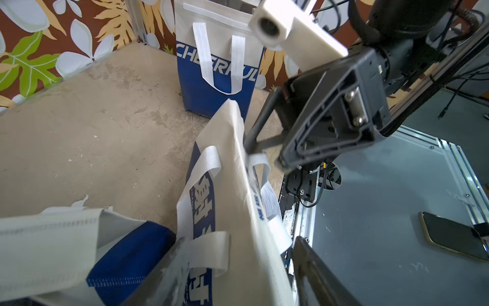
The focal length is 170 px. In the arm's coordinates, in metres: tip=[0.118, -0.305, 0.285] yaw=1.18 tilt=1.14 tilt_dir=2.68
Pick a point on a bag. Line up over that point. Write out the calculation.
Bag: at (219, 50)
Going straight down, the gripper lands at: (234, 258)
Offset right in the picture ≈ -0.037 m
Offset up in the picture ≈ 0.357 m
Picture right, in the arm's axes = (cos(yaw), sin(yaw)) = (cos(1.18), sin(1.18)) = (0.381, 0.925)
Picture up, in the arm's axes = (-sin(yaw), cos(yaw)) = (-0.925, 0.381)
Move = offset right · picture right + offset up · picture up = -0.037 · (0.381, 0.925) + 0.357 · (-0.925, 0.381) = (-0.344, 0.102) m
Target = tip + move = (0.118, -0.305) + (-0.344, 0.102) = (-0.226, -0.203) m
Distance to move = √((-0.344)² + 0.102²) = 0.359 m
Lined up before moving (within 0.02 m)? 0.359 ≥ 0.02, so no
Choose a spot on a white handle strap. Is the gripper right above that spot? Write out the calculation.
White handle strap: at (199, 26)
Going straight down, the gripper lands at: (234, 258)
Offset right in the picture ≈ -0.078 m
Offset up in the picture ≈ 0.365 m
Picture right, in the arm's axes = (cos(yaw), sin(yaw)) = (cos(1.18), sin(1.18)) = (0.381, 0.925)
Picture up, in the arm's axes = (-sin(yaw), cos(yaw)) = (-0.925, 0.381)
Move = offset right · picture right + offset up · picture up = -0.078 · (0.381, 0.925) + 0.365 · (-0.925, 0.381) = (-0.367, 0.067) m
Target = tip + move = (0.118, -0.305) + (-0.367, 0.067) = (-0.249, -0.238) m
Distance to move = √((-0.367)² + 0.067²) = 0.373 m
Lined up (within 0.02 m)? 0.373 ≥ 0.02, so no
